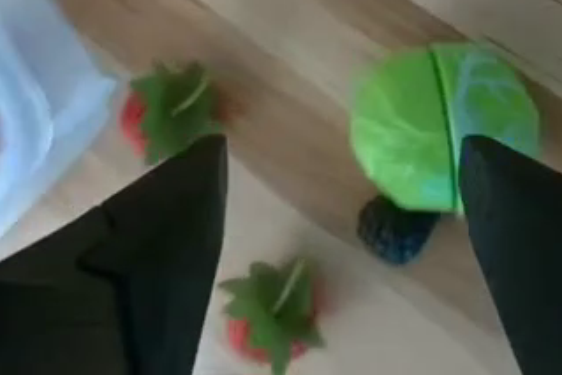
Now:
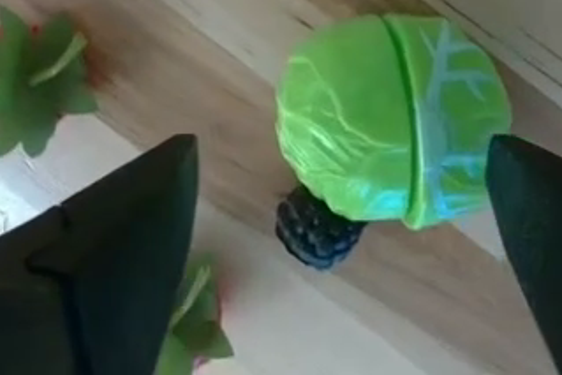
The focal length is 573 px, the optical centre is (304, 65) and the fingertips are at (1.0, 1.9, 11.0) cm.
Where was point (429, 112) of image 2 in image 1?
[459, 108]
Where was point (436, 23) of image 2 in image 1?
[467, 46]
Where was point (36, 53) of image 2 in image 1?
[175, 92]
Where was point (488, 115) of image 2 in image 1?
[511, 115]
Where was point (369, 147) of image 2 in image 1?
[414, 137]
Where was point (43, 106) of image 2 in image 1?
[180, 132]
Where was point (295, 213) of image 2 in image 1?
[372, 217]
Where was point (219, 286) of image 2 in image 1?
[313, 289]
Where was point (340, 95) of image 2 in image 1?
[391, 99]
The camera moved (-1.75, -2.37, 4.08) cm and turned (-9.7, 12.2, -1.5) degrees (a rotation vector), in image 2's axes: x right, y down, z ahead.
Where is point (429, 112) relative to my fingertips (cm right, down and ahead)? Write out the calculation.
Same point in image 1: (459, 108)
Lens distortion: small
With the camera's turn undone = (459, 108) rotated by (9.7, -12.2, 1.5) degrees = (333, 13)
Disparity in y = 13 - 112 = -99 px
Pixels from centre = 13 - 65 = -52 px
Depth = (focal length * move down - pixels from centre * move ahead) / disparity = (573 * (-2.37) - (-52) * 4.08) / (-99) = (-1358.01 - (-212.16)) / (-99) = -1145.85 / (-99) = 11.6 cm
Right of the camera = (x - centre x) * depth / focal length = (429 - 304) * 11.6 / 573 = 2.5 cm
Down from the camera = (y - centre y) * depth / focal length = (112 - 65) * 11.6 / 573 = 1.0 cm
Offset = (right, down, depth) - fingertips = (2.5, 1.0, 11.6) - (1.0, 1.9, 11.0) = (1.5, -0.9, 0.6) cm
Between the fingers? maybe
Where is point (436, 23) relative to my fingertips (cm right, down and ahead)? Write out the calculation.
Same point in image 1: (467, 46)
Lens distortion: small
With the camera's turn undone = (467, 46) rotated by (9.7, -12.2, 1.5) degrees = (344, -48)
Disparity in x = 344 - 436 = -92 px
Pixels from centre = 344 - 304 = 40 px
Depth = (focal length * move right - pixels from centre * move ahead) / disparity = (573 * (-1.75) - 40 * 4.08) / (-92) = (-1002.75 - 163.2) / (-92) = -1165.95 / (-92) = 12.7 cm
Right of the camera = (x - centre x) * depth / focal length = (436 - 304) * 12.7 / 573 = 2.9 cm
Down from the camera = (y - centre y) * depth / focal length = (23 - 65) * 12.7 / 573 = -0.9 cm
Offset = (right, down, depth) - fingertips = (2.9, -0.9, 12.7) - (1.0, 1.9, 11.0) = (1.9, -2.8, 1.7) cm
Between the fingers? no
